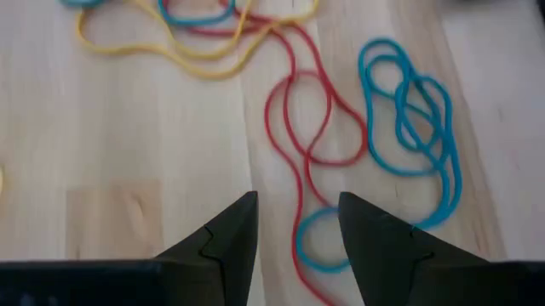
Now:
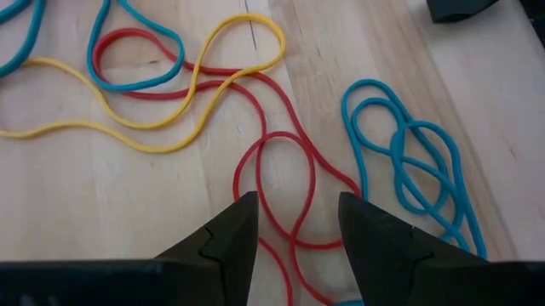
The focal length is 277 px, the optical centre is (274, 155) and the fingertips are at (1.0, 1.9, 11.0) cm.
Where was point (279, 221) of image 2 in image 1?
[298, 139]
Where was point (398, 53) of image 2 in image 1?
[413, 19]
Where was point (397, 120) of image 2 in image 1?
[404, 73]
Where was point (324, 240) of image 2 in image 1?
[333, 159]
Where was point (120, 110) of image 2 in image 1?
[181, 40]
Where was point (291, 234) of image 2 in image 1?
[307, 150]
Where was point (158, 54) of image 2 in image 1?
[214, 0]
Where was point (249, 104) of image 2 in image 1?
[283, 47]
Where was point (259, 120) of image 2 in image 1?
[290, 60]
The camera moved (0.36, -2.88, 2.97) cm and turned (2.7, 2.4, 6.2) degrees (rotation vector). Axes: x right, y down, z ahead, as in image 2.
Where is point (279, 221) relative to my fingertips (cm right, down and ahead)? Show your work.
Same point in image 1: (298, 139)
Lens distortion: small
Corrected for the turn = (298, 139) rotated by (-2.7, -2.4, -6.2) degrees = (285, 150)
Disparity in y = 150 - 221 = -71 px
Pixels from centre = 150 - 155 = -5 px
Depth = (focal length * move down - pixels from centre * move ahead) / disparity = (277 * (-2.88) - (-5) * 2.97) / (-71) = (-797.76 - (-14.85)) / (-71) = -782.91 / (-71) = 11.0 cm
Right of the camera = (x - centre x) * depth / focal length = (279 - 274) * 11.0 / 277 = 0.2 cm
Down from the camera = (y - centre y) * depth / focal length = (221 - 155) * 11.0 / 277 = 2.6 cm
Offset = (right, down, depth) - fingertips = (0.2, 2.6, 11.0) - (1.0, 1.9, 11.0) = (-0.8, 0.7, 0.0) cm
Is that point where the fingertips would close? yes
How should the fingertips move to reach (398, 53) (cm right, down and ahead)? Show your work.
Same point in image 1: (413, 19)
Lens distortion: small
Corrected for the turn = (413, 19) rotated by (-2.7, -2.4, -6.2) degrees = (382, 24)
Disparity in y = 24 - 53 = -29 px
Pixels from centre = 24 - 155 = -131 px
Depth = (focal length * move down - pixels from centre * move ahead) / disparity = (277 * (-2.88) - (-131) * 2.97) / (-29) = (-797.76 - (-389.07)) / (-29) = -408.69 / (-29) = 14.1 cm
Right of the camera = (x - centre x) * depth / focal length = (398 - 274) * 14.1 / 277 = 6.3 cm
Down from the camera = (y - centre y) * depth / focal length = (53 - 155) * 14.1 / 277 = -5.2 cm
Offset = (right, down, depth) - fingertips = (6.3, -5.2, 14.1) - (1.0, 1.9, 11.0) = (5.3, -7.1, 3.1) cm
Is that point where the fingertips would close? no
